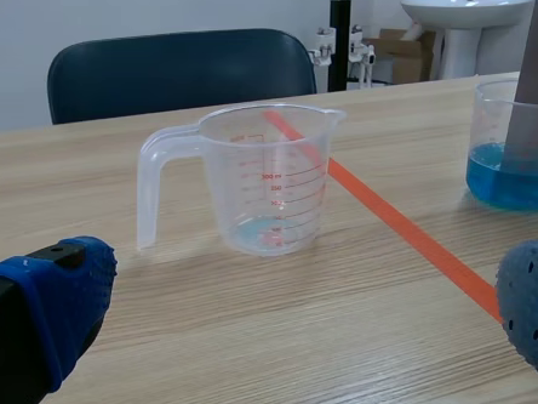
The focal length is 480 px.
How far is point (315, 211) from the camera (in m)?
0.323
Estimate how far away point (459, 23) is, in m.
2.243
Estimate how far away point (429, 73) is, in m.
2.561
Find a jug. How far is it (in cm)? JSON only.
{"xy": [263, 152], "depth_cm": 27.5}
